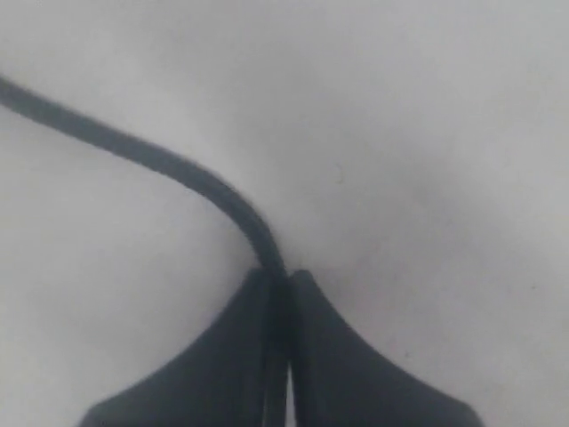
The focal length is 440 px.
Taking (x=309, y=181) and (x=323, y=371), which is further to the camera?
(x=309, y=181)

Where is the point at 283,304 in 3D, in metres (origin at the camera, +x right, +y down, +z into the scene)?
(0.000, 0.026, 0.105)

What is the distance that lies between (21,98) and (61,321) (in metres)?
0.063

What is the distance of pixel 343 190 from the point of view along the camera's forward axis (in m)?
0.123

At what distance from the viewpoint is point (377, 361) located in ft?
0.237

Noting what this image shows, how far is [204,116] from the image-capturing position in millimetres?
120

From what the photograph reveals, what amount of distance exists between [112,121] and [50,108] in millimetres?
17

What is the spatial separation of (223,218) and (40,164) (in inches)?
2.04

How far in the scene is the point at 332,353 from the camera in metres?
0.075

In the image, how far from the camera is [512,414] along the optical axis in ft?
0.434

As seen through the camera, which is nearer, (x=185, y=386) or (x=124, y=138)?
(x=185, y=386)

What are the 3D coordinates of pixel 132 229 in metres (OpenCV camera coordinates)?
(-0.042, 0.010, 0.124)

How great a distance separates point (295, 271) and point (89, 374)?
0.069m

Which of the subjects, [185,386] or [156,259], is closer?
[185,386]

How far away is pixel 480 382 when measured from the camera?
0.131 metres

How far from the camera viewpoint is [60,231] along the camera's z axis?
0.124 meters

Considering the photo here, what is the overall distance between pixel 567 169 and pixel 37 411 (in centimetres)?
16.7

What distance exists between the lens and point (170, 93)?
4.70 inches

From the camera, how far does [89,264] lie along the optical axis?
12.5cm

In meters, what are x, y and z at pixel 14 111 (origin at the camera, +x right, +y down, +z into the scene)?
(-0.072, -0.022, 0.119)
